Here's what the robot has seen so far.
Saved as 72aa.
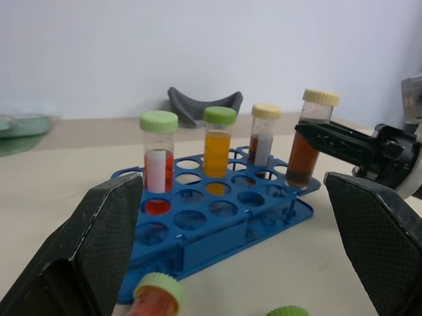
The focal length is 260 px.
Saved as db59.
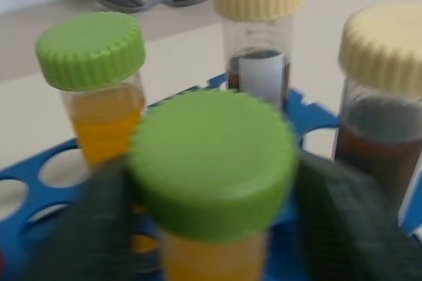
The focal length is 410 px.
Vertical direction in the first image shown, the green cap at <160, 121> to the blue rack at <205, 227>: down.
